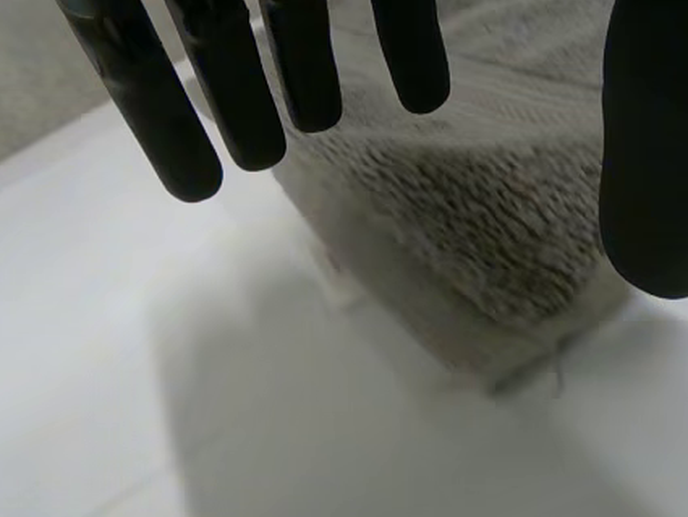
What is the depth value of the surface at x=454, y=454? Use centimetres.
22.4 centimetres.

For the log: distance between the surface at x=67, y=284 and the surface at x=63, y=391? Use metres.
0.086 metres.

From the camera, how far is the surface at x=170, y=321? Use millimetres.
328 millimetres.

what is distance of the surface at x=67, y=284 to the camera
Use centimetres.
38.3 centimetres.

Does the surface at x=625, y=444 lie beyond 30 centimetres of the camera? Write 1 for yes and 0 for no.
0

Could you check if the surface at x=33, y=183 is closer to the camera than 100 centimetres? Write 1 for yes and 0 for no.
1

